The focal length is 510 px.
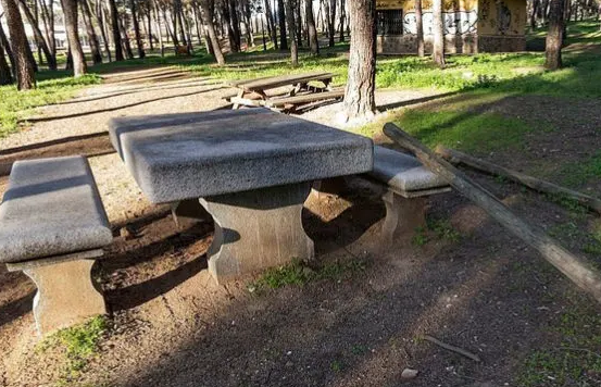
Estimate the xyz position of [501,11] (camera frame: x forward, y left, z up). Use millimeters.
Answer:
(25744, -10054, 9066)

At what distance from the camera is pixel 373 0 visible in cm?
826

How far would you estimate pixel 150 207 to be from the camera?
17.2 ft

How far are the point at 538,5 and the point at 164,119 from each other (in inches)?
2138

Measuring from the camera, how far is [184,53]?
3478 cm

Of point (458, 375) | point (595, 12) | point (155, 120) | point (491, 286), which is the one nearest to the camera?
point (458, 375)

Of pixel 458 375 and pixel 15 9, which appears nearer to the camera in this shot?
pixel 458 375

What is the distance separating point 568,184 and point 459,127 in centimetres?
272

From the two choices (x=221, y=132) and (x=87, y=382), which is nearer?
(x=87, y=382)

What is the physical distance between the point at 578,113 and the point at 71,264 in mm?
7937

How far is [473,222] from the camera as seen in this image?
4.45 meters

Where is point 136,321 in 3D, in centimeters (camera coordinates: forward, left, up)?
(319, 104, -81)

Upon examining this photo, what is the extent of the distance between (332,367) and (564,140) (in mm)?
5523

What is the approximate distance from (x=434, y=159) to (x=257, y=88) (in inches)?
252

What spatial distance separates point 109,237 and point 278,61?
20042 mm

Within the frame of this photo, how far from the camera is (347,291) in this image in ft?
11.4

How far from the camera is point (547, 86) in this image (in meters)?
11.0

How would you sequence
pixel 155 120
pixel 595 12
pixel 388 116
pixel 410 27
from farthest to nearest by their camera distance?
pixel 595 12, pixel 410 27, pixel 388 116, pixel 155 120

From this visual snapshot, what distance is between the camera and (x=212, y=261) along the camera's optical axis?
360 centimetres

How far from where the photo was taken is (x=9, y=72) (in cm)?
1808

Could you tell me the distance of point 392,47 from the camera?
86.6 ft

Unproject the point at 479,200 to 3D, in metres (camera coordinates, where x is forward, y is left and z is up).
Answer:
(3.29, -1.17, -0.05)

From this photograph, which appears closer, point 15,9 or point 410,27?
point 15,9
